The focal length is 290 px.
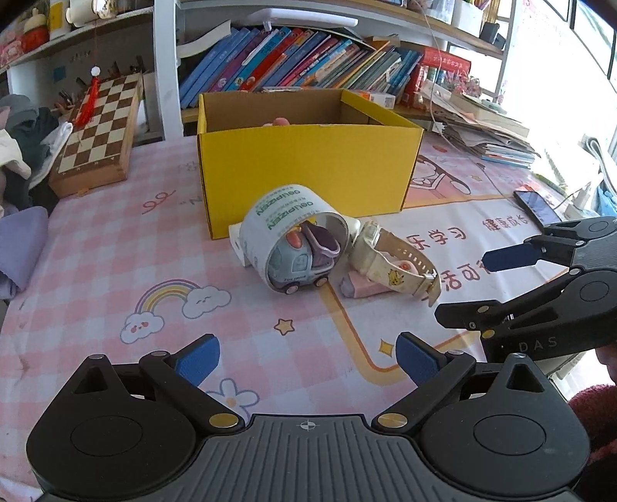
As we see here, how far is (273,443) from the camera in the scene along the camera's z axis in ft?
0.172

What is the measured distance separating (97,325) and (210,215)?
0.155 meters

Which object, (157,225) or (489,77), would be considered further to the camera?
(489,77)

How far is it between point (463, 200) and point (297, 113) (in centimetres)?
30.6

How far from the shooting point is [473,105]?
54.1 centimetres

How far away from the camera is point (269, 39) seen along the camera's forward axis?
49.1 centimetres

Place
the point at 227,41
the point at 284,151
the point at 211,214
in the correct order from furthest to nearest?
the point at 227,41
the point at 211,214
the point at 284,151

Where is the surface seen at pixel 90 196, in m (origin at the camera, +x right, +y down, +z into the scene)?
(-0.345, -0.110, 0.348)

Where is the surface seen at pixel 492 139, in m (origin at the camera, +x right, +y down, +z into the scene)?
(0.454, -0.312, 0.556)

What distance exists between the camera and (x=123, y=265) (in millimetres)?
258

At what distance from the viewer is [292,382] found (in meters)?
0.195

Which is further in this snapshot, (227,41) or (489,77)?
(489,77)

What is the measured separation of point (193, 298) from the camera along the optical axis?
0.783 ft

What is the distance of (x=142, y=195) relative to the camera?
35.3 centimetres

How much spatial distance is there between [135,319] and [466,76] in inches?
41.43

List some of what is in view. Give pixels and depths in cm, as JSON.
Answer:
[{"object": "tabletop", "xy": [96, 278], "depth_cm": 24.1}]

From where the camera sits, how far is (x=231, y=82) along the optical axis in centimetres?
54.2

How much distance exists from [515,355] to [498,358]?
4.4 centimetres
